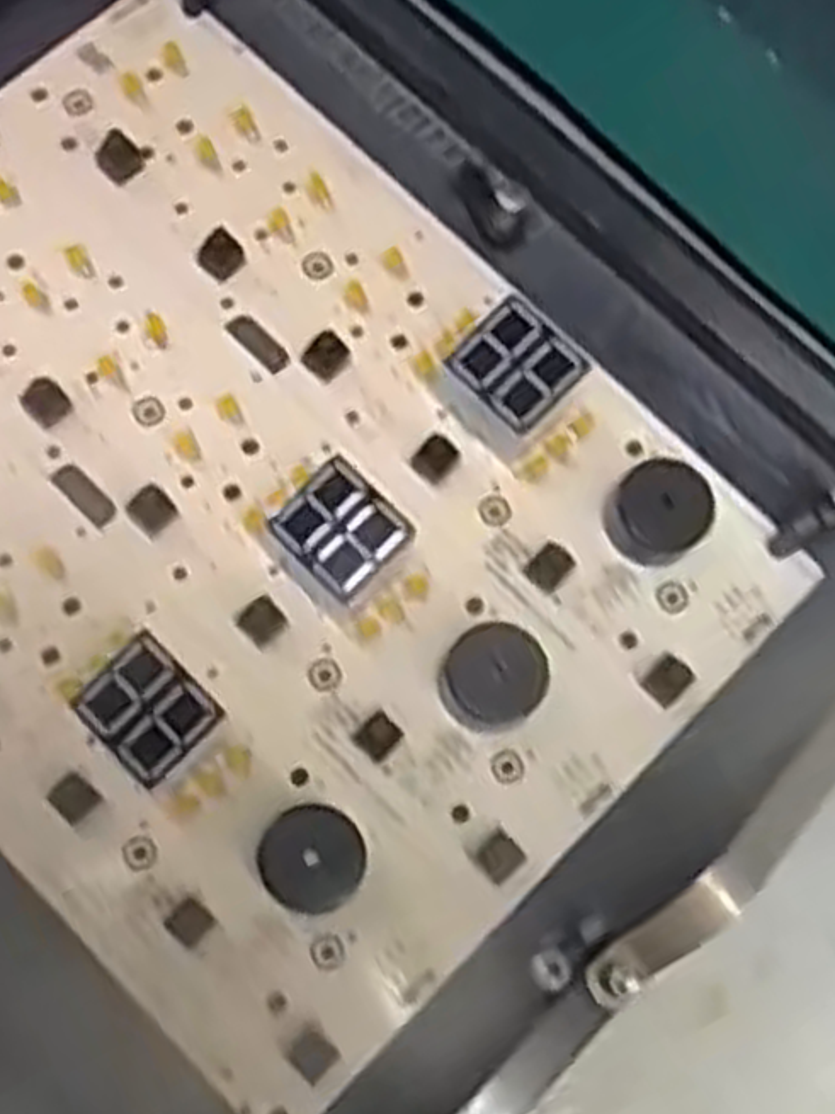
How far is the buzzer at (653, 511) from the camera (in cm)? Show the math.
Edge pixels: (604, 511), (716, 511)
Physical span ≈ 2.4 cm
Apparent span = 716 - 604 = 112 px
Focal length ≈ 1320 px
Distance from the camera = focal length × physical span / apparent span = 1320 × 2.4 / 112 = 28.3 cm
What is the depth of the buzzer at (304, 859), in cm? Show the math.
Edge pixels: (311, 803), (311, 916)
Physical span ≈ 2.3 cm
Apparent span = 916 - 803 = 113 px
Distance from the camera = focal length × physical span / apparent span = 1320 × 2.3 / 113 = 26.9 cm
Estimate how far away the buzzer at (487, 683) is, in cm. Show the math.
Edge pixels: (438, 677), (549, 677)
Physical span ≈ 2.3 cm
Apparent span = 549 - 438 = 111 px
Distance from the camera = focal length × physical span / apparent span = 1320 × 2.3 / 111 = 27.4 cm
